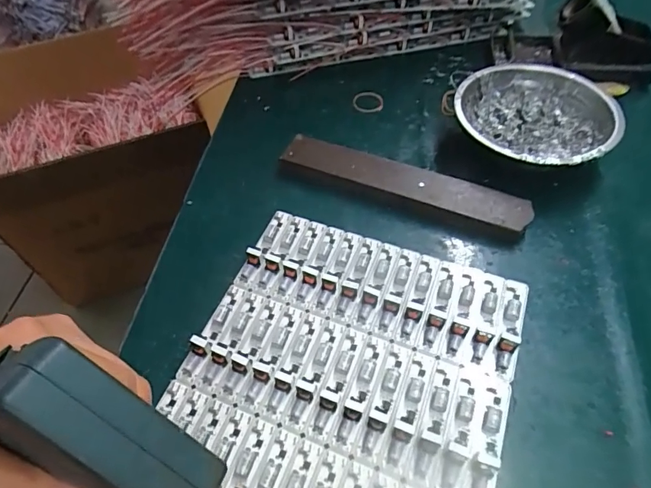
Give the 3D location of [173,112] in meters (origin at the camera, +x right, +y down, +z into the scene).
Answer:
(-0.371, -0.319, 1.066)

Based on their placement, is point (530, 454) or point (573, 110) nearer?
point (530, 454)

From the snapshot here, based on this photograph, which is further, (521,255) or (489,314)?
(521,255)

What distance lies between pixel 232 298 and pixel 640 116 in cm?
39.4

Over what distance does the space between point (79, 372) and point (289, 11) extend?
42.0 centimetres

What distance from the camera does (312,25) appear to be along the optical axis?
0.46 metres

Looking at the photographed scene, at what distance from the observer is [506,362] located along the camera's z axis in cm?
27.6

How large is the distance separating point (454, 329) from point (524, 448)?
0.07 m

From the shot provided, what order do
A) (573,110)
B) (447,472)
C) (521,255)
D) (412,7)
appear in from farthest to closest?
(412,7)
(573,110)
(521,255)
(447,472)

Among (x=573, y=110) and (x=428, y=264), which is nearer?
(x=428, y=264)

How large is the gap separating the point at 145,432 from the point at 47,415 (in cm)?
3.1

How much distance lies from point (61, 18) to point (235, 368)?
108.63 inches

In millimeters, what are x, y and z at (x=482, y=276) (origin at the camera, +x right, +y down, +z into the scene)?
(109, 23, 316)

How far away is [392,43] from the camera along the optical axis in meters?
0.48

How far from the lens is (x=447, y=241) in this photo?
1.109ft

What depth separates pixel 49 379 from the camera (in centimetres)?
13.8

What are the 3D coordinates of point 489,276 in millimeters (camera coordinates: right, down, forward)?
(114, 23, 316)

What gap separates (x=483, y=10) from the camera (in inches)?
18.23

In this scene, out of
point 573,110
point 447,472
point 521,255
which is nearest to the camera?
point 447,472

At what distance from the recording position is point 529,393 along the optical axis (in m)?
0.27

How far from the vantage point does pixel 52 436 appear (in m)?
0.13

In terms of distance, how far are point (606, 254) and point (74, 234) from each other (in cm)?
97.6

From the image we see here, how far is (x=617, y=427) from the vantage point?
0.844 ft
